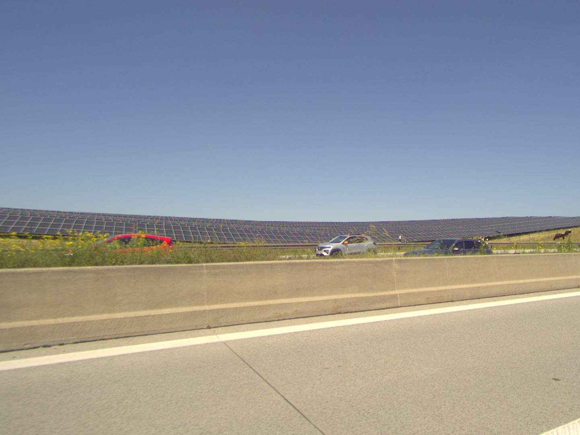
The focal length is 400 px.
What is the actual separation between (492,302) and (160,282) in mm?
6144

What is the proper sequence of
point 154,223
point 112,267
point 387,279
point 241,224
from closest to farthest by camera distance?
point 112,267 → point 387,279 → point 154,223 → point 241,224

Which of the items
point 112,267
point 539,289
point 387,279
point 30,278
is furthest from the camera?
point 539,289

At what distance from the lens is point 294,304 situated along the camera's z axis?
21.2 feet

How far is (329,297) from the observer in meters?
6.83

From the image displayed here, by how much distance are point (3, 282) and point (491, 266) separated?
890cm

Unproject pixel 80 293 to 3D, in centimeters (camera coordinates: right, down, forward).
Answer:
(-264, 93, 525)

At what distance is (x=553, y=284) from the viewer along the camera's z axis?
9.69 metres

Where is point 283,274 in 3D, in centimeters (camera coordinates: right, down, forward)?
(-10, 90, 652)

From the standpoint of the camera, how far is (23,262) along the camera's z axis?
5.50 meters

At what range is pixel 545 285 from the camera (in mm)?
9561

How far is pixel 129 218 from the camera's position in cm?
5962

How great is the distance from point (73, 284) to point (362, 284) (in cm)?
449

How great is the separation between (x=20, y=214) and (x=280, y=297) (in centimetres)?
5160

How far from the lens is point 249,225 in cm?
6643

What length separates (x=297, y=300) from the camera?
255 inches

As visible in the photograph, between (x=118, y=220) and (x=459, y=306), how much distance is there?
2026 inches

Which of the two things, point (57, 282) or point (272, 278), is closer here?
point (57, 282)

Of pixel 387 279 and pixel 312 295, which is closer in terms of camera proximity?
pixel 312 295

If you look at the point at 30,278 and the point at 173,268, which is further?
the point at 173,268

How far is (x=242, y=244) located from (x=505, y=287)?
244 inches

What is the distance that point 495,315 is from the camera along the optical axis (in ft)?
20.8

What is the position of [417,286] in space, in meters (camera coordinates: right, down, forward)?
(2.56, 1.32, 7.72)
